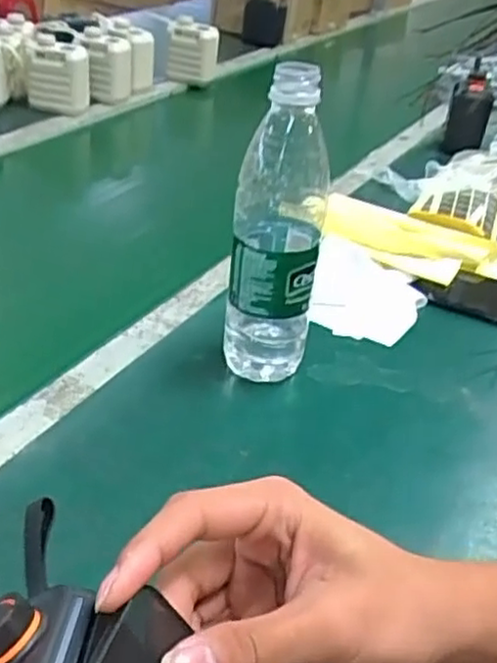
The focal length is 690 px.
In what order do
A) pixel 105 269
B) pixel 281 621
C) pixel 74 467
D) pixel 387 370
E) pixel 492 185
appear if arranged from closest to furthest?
pixel 281 621
pixel 74 467
pixel 387 370
pixel 492 185
pixel 105 269

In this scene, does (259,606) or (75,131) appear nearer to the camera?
(259,606)

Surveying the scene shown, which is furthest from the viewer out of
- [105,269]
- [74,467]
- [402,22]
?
[402,22]

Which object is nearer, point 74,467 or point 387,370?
point 74,467

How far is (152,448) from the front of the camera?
45.6 cm

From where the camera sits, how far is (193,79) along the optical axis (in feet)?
4.17

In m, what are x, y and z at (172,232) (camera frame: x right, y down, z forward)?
(-0.101, -0.129, 0.918)

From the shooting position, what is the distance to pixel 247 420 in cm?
51.4

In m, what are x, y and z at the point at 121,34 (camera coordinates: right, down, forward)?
(-0.198, -0.456, 1.103)

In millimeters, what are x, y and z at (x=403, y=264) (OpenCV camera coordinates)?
(151, -64, 701)

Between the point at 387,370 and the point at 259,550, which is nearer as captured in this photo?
the point at 259,550

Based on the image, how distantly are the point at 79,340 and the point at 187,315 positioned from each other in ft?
1.43

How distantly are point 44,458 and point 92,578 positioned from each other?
0.10 metres

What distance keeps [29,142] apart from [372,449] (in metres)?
0.73

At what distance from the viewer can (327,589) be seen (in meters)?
0.24

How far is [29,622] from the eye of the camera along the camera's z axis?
8.66 inches

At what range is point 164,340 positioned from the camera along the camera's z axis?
1.867 feet

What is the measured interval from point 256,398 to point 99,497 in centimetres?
16.8

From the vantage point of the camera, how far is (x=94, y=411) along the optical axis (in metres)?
0.49

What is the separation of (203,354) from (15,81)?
27.41 inches

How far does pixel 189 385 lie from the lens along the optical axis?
0.53 metres

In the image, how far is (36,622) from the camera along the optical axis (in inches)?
8.72

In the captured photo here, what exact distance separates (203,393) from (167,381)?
2.9cm
